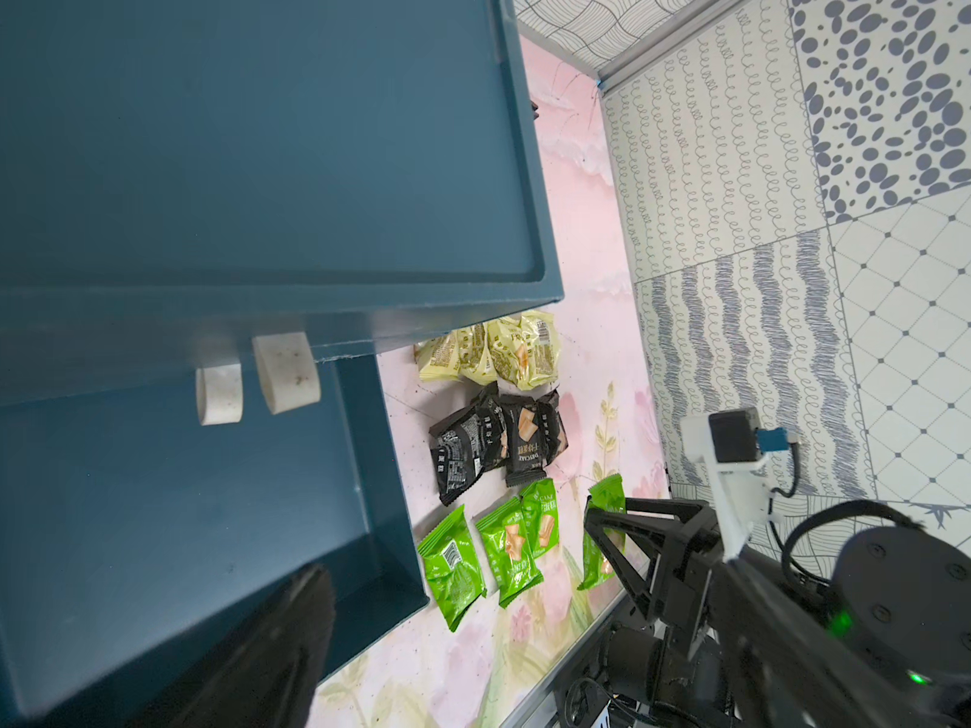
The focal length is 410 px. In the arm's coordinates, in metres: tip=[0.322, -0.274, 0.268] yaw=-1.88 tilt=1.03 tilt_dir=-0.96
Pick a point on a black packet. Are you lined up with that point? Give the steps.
Black packet: pixel (468, 451)
Spot straight below the gripper: (255, 520)
Error right in the image ≈ 0.144 m
Error up in the image ≈ 0.045 m
Image right, in the arm's axes = (cos(yaw), sin(yaw)) = (cos(-1.88), sin(-1.88)) = (-0.304, -0.953)
Image up, in the arm's axes = (-sin(yaw), cos(yaw)) = (0.953, -0.304)
Move = error right · image right + error up · image up = 0.144 · (-0.304, -0.953) + 0.045 · (0.953, -0.304) = (-0.001, -0.151) m
Target = tip + move = (0.322, -0.274) + (-0.001, -0.151) = (0.321, -0.425) m
Distance to move = √((-0.001)² + (-0.151)²) = 0.151 m
Lined up (within 0.02 m)? 0.151 ≥ 0.02, so no
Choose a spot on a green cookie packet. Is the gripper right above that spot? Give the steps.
Green cookie packet: pixel (501, 526)
Spot straight below the gripper: (255, 520)
Error right in the image ≈ 0.203 m
Error up in the image ≈ -0.018 m
Image right, in the arm's axes = (cos(yaw), sin(yaw)) = (cos(-1.88), sin(-1.88)) = (-0.304, -0.953)
Image up, in the arm's axes = (-sin(yaw), cos(yaw)) = (0.953, -0.304)
Move = error right · image right + error up · image up = 0.203 · (-0.304, -0.953) + (-0.018) · (0.953, -0.304) = (-0.079, -0.188) m
Target = tip + move = (0.322, -0.274) + (-0.079, -0.188) = (0.243, -0.462) m
Distance to move = √((-0.079)² + (-0.188)²) = 0.204 m
Lined up (within 0.02 m)? 0.204 ≥ 0.02, so no
